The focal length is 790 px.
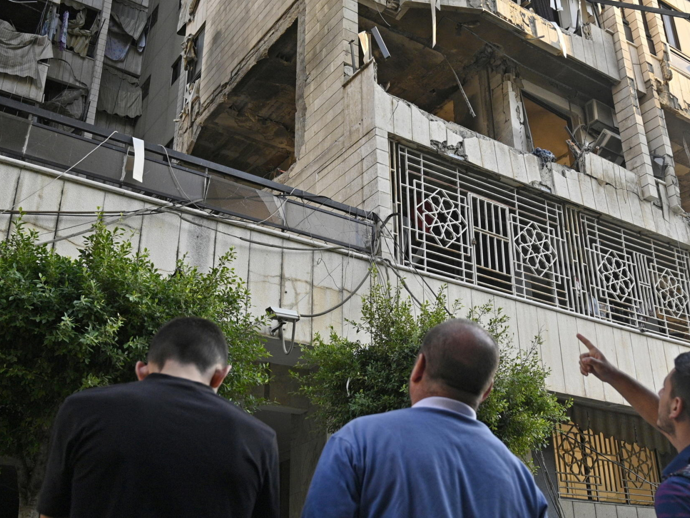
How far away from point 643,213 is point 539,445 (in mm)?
5443

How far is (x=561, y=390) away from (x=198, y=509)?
9.47 meters

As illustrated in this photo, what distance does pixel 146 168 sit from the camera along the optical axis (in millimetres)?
9317

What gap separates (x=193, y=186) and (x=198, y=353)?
7.27m

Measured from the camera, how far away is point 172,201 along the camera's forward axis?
9.23 m

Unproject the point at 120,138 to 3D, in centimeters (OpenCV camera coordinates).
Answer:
(-257, -139, 933)

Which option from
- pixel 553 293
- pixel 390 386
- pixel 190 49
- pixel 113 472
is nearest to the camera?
pixel 113 472

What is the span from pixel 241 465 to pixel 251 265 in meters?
7.23

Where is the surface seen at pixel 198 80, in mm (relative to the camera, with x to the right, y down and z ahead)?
(-3183, -3914, 17581)

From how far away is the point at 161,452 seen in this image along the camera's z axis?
2.17 metres

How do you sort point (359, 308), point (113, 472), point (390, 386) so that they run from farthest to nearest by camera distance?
1. point (359, 308)
2. point (390, 386)
3. point (113, 472)

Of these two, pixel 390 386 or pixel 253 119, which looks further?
pixel 253 119

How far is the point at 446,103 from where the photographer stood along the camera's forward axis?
16.1 m

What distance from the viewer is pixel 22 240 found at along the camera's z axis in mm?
6774

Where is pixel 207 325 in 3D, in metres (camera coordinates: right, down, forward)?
(-0.44, 0.21, 2.61)

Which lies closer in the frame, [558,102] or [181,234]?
[181,234]

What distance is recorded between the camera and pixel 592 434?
12237 mm

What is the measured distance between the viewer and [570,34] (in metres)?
14.6

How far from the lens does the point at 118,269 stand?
6731 millimetres

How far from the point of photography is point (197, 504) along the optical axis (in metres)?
2.17

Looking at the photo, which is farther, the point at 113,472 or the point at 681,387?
the point at 681,387

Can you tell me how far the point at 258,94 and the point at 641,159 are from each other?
7.54 meters

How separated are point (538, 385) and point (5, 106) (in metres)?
6.57
